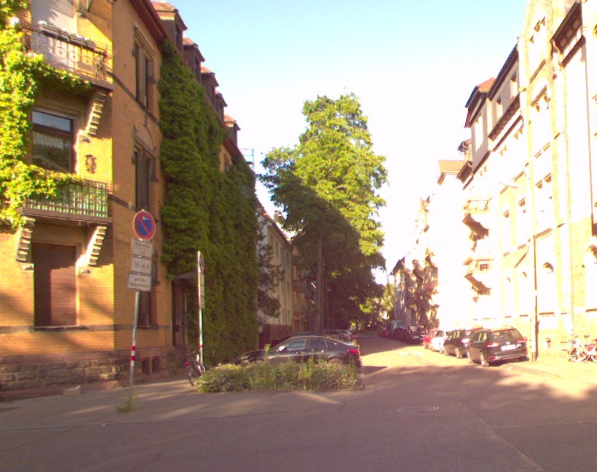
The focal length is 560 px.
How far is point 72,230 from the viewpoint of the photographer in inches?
643

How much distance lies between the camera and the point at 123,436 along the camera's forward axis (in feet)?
29.7

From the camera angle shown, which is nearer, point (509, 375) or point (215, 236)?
point (509, 375)

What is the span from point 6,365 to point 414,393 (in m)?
9.57

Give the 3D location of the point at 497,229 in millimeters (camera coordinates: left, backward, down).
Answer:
(-11504, -30889, -485)

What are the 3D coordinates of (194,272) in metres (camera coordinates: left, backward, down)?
(3.43, -21.51, 1.37)

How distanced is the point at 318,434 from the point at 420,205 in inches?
2368

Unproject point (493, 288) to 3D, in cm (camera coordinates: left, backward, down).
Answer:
(-1134, -3070, 288)

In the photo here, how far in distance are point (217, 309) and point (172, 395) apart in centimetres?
1240

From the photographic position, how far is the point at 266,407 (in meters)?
11.7

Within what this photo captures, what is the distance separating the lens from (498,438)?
6307 millimetres

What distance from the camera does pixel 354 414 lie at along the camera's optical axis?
9218 millimetres

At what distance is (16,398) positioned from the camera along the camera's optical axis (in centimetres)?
1479

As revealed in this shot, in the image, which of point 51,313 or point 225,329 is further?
point 225,329

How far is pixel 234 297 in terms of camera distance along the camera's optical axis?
31.9 metres

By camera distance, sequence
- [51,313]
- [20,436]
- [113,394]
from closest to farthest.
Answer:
[20,436], [113,394], [51,313]

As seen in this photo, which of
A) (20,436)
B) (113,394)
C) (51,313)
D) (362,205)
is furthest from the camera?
(362,205)

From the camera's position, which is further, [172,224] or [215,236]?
[215,236]

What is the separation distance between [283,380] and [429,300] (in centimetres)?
4057

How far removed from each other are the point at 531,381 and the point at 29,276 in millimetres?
12669

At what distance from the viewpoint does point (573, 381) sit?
12493mm

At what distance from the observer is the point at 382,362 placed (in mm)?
25164

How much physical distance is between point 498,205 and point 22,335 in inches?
945
